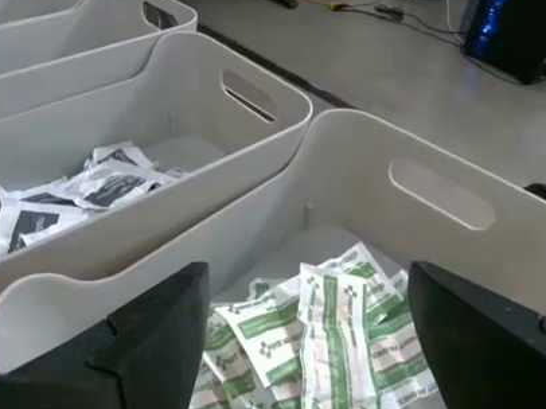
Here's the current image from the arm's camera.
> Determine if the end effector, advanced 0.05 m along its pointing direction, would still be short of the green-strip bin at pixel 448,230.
yes
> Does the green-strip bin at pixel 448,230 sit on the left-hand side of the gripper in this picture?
no
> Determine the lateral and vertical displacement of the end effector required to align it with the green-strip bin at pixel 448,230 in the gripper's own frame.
right by 0.078 m; down by 0.036 m
